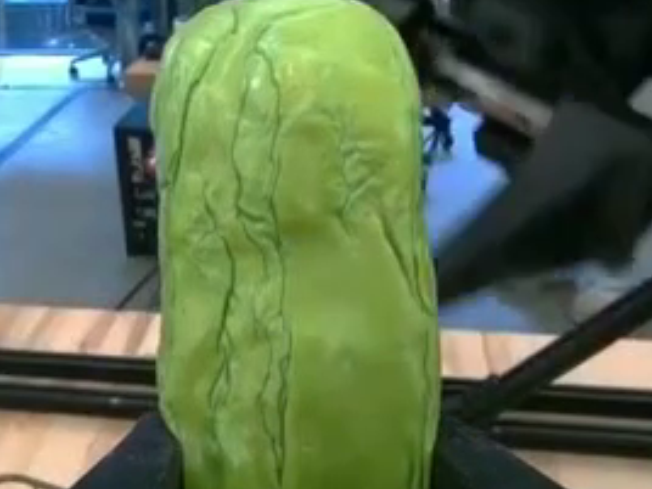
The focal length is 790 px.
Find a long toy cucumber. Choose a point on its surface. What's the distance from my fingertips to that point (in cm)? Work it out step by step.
Where the fingertips would meet: pixel (285, 452), depth ≈ 11.0 cm
Long toy cucumber: pixel (302, 332), depth ≈ 9.1 cm
Forward = object depth − fingertip depth = 9.1 − 11.0 = -1.9 cm
Right of the fingertips ≈ 0.0 cm
Down from the fingertips ≈ -1.7 cm
Distance = √(forward² + right² + down²) = √((-1.9)² + 0.0² + (-1.7)²) = 2.5 cm
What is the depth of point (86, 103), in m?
4.839
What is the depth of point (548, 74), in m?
0.239
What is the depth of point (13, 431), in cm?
73.0
